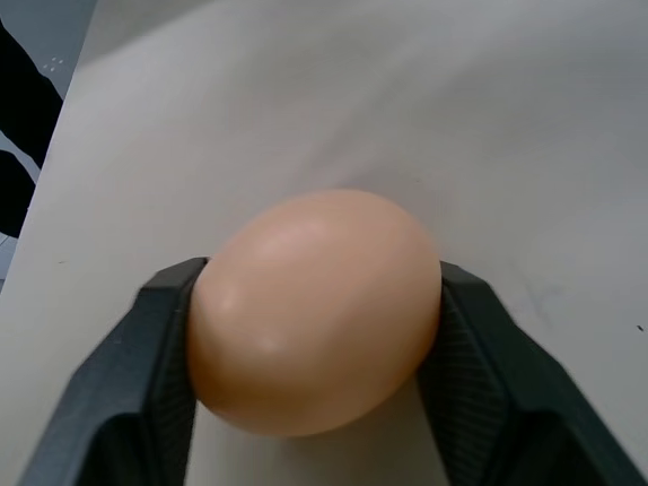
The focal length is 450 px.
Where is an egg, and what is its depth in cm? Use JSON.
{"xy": [315, 307], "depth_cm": 6.8}
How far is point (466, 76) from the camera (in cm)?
12.5
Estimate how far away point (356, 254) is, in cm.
7.2
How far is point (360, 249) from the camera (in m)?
0.072
